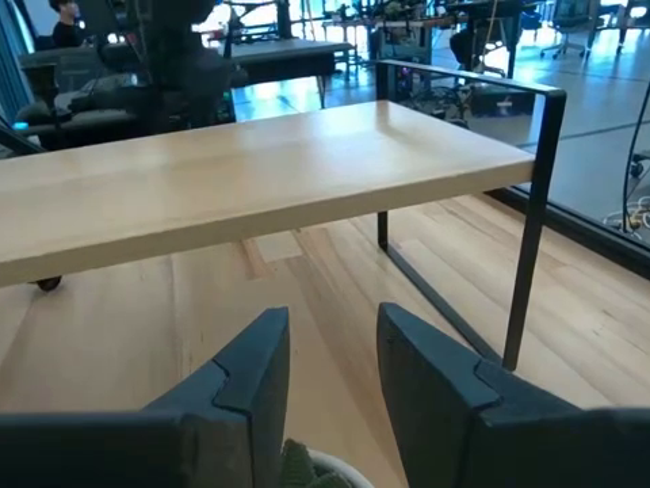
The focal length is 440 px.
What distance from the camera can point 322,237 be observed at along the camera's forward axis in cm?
48.9

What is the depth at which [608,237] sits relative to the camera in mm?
417

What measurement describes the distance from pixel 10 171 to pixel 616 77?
16.577 feet

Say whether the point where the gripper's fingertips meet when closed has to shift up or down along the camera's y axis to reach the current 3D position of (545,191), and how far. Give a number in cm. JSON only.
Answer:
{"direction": "up", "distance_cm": 4.6}

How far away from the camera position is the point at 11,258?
0.172 meters

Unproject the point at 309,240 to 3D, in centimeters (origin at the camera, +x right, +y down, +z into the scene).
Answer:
(-1.8, -0.4, 48.8)

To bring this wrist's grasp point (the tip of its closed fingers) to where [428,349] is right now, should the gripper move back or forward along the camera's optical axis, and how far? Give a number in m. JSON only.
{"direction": "back", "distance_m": 0.029}

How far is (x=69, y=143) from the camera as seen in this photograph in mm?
890

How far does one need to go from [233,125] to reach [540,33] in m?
4.776

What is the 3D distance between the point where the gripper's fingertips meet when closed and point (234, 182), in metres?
0.145

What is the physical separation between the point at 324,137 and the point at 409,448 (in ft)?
0.811

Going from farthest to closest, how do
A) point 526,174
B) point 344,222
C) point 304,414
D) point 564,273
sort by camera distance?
1. point 344,222
2. point 564,273
3. point 304,414
4. point 526,174

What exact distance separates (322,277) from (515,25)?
14.294 feet

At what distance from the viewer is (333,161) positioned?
9.96 inches

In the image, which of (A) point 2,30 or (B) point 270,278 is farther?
(A) point 2,30

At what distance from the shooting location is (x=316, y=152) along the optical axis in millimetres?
273

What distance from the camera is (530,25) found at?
13.616 feet

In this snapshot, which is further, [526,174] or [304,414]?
[304,414]

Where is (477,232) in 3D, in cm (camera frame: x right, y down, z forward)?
(16.1, -1.2, 47.7)

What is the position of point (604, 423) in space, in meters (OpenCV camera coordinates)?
(0.026, 0.017, 0.042)

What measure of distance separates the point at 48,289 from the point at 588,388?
0.477 meters

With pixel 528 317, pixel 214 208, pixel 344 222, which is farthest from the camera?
pixel 344 222

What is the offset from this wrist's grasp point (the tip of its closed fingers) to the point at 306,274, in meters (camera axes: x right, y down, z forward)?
(-0.022, 0.011, 0.316)

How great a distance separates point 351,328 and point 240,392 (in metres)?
0.294

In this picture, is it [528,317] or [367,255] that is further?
[367,255]

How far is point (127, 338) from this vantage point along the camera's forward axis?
35.6cm

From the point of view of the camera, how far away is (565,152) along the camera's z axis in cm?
311.1
